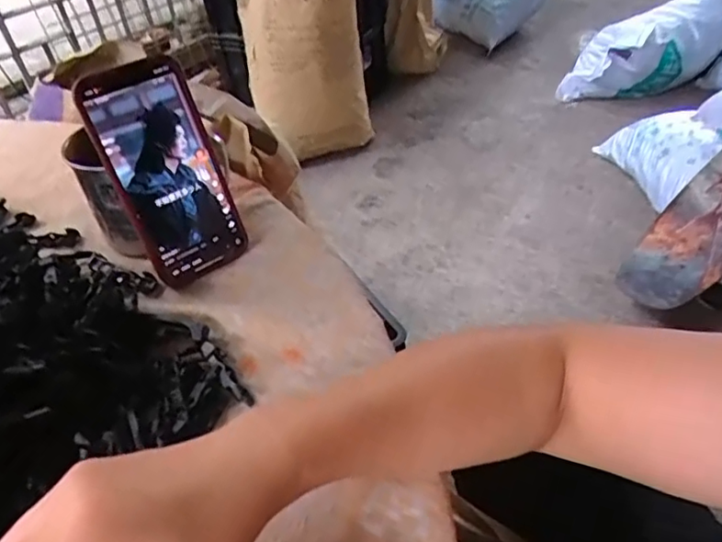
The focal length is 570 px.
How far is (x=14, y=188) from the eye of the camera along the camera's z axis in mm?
548

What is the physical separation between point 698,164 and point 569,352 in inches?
70.39

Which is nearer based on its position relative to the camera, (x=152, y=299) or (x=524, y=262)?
(x=152, y=299)

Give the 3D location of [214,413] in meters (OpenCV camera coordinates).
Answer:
(-0.091, 0.089, 0.356)

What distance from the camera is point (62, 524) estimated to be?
0.669 ft

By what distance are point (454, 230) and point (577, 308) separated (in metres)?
0.366

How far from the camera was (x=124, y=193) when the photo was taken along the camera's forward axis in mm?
404

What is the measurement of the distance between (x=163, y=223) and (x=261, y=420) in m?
0.215

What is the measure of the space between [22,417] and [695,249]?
156.9cm

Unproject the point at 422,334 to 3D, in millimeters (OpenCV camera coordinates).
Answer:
(144, 151, 1354)

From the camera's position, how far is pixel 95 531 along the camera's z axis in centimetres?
20.4

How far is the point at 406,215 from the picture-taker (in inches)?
60.36

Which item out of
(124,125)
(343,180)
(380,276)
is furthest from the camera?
(343,180)

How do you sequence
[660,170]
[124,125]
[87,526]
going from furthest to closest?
[660,170], [124,125], [87,526]

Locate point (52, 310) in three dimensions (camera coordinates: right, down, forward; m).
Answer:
(-0.196, 0.025, 0.364)

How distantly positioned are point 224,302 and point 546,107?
1.864m

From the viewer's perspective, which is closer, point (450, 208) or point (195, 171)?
point (195, 171)

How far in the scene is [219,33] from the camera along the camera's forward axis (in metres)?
1.524

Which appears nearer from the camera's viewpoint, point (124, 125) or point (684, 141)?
point (124, 125)

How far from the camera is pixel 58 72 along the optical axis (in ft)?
2.079

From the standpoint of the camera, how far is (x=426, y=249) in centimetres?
149.2

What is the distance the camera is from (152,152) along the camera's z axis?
0.404m

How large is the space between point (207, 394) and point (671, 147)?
1.805m
